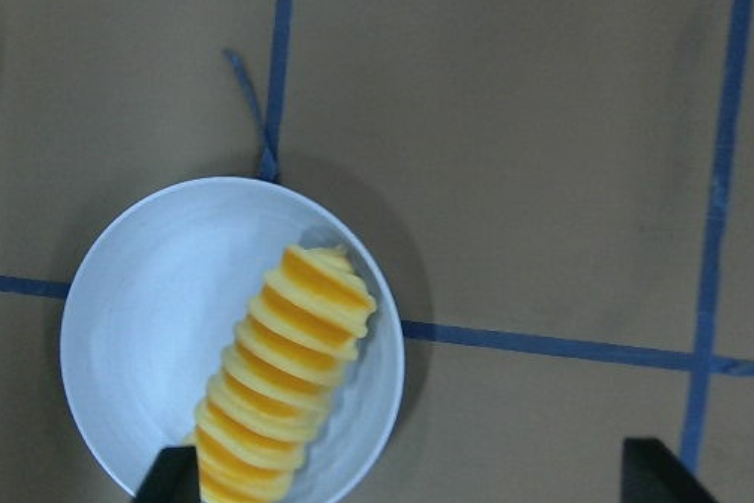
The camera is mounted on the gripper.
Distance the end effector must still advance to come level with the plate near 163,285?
Roughly 0.256 m.
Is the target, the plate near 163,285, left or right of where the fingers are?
Left.
